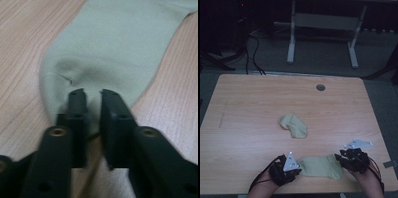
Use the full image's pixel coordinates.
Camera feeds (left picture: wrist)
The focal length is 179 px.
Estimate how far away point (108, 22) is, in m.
0.15
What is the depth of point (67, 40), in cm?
12.7
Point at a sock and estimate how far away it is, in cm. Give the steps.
Location: (115, 45)
Edge pixels: (71, 23), (152, 78)
Size in the image = sqrt((152 - 71)^2 + (78 - 23)^2) = 98 px
Real size ≈ 7.8 cm
Distance from the camera = focal length * real size / size in the image = 179 * 7.8 / 98 = 14.2 cm
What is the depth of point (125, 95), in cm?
10.4
